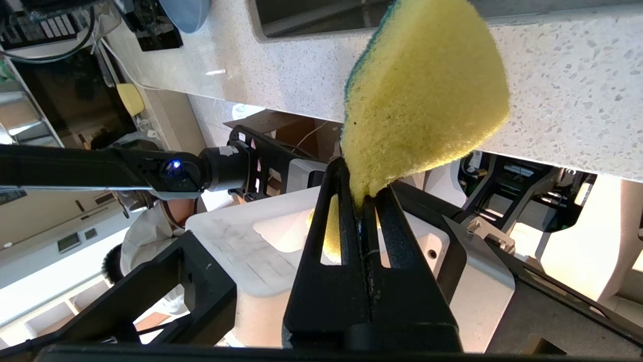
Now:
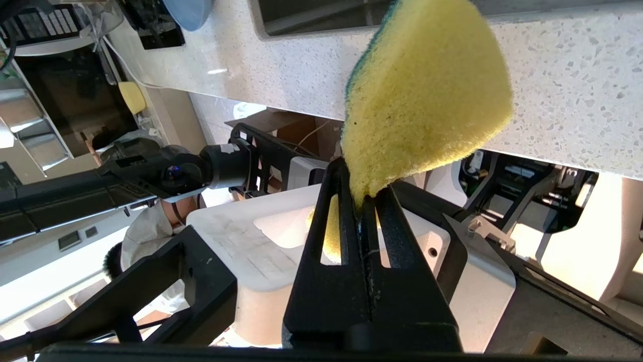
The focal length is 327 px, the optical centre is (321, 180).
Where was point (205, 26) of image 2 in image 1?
[202, 28]
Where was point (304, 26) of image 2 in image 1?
[301, 28]
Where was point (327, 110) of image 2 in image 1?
[326, 112]
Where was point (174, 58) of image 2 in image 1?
[172, 60]
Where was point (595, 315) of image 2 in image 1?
[594, 317]
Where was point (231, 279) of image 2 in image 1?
[231, 284]
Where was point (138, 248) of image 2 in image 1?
[138, 251]
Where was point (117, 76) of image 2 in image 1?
[115, 78]
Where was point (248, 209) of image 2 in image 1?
[247, 213]
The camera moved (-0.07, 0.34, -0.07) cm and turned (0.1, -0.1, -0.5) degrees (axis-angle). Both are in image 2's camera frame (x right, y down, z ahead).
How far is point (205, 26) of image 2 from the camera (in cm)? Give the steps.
Match in image 1: (202, 28)
Lens distortion: small
With the camera's turn undone = (202, 28) rotated by (-0.1, 0.1, 0.5) degrees = (204, 28)
Shift in y = 28 - 26 = 2 px, too small to triangulate
Depth ~ 56.2 cm
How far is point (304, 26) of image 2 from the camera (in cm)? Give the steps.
Match in image 1: (301, 28)
Lens distortion: small
With the camera's turn undone = (301, 28) rotated by (-0.1, 0.1, 0.5) degrees = (303, 29)
Shift in y = 29 - 26 = 3 px, too small to triangulate
Depth ~ 48.5 cm
